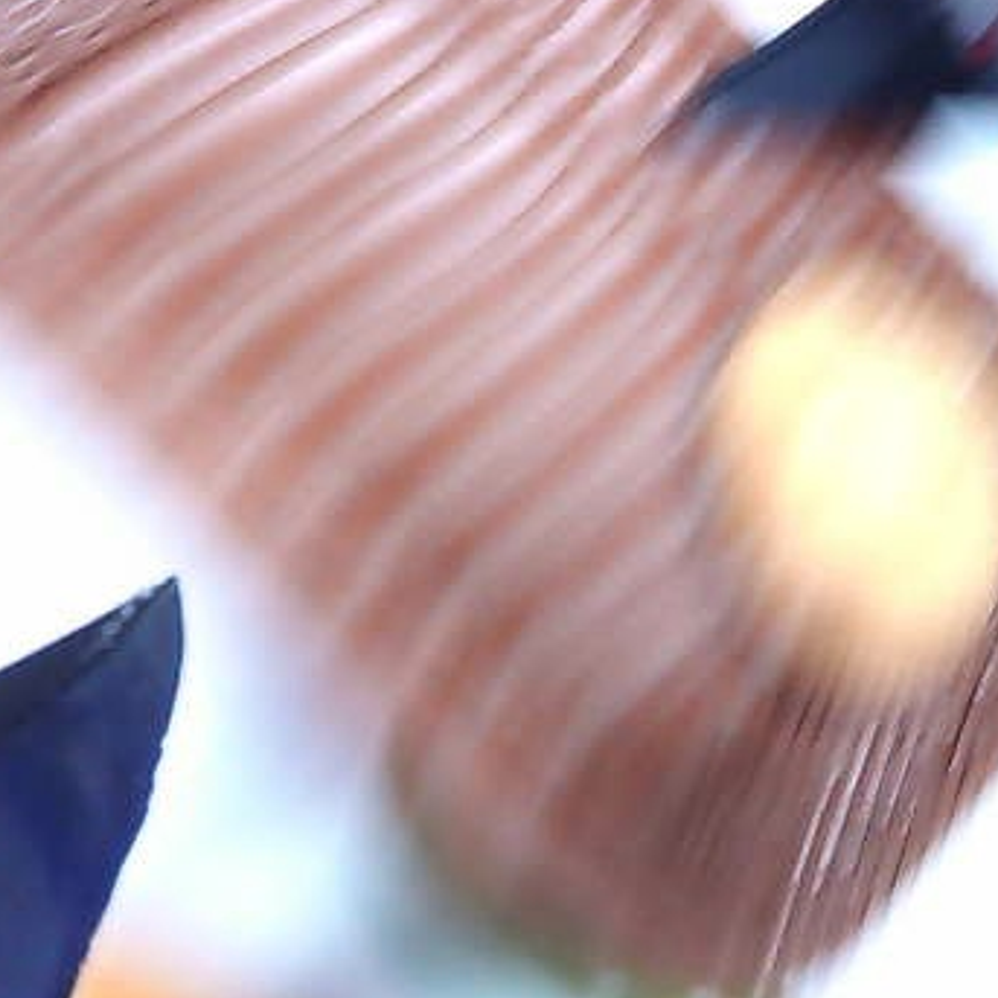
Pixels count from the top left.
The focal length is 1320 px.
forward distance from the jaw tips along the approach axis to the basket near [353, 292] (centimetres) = 22.4
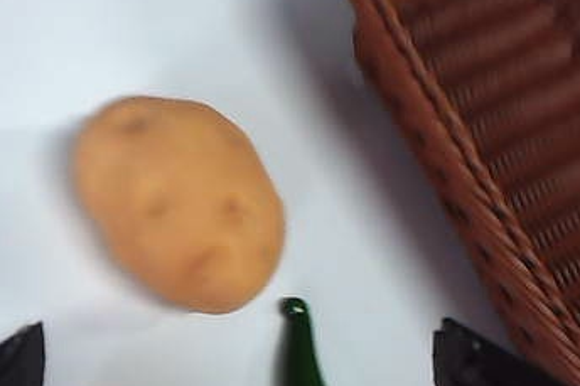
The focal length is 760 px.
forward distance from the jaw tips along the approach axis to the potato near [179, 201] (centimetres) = 12.9
